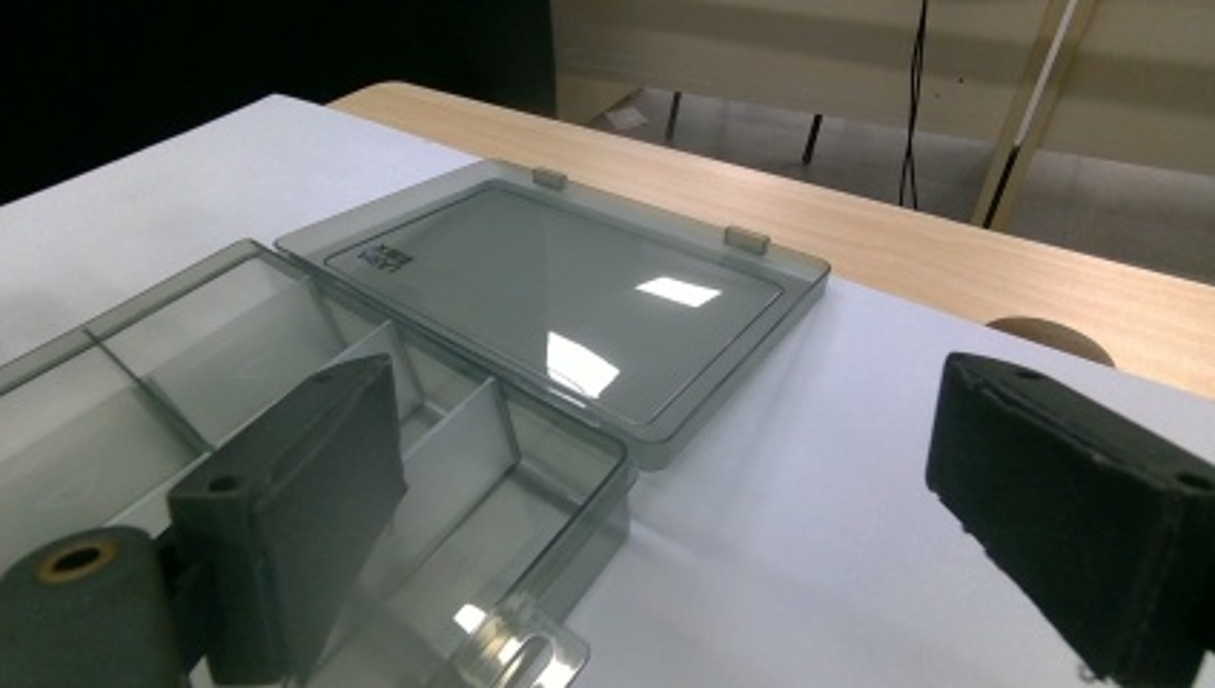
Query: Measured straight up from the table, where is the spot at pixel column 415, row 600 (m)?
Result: 0.000m
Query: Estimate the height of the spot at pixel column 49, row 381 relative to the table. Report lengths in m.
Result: 0.031m
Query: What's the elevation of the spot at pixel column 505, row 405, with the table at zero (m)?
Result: 0.030m
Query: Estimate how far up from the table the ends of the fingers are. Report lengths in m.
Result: 0.088m
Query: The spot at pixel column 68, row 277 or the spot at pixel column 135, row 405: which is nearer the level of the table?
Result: the spot at pixel column 68, row 277
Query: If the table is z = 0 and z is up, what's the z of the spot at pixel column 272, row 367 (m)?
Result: 0.018m
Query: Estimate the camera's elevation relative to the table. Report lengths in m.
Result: 0.170m
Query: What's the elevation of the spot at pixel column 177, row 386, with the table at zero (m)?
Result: 0.033m
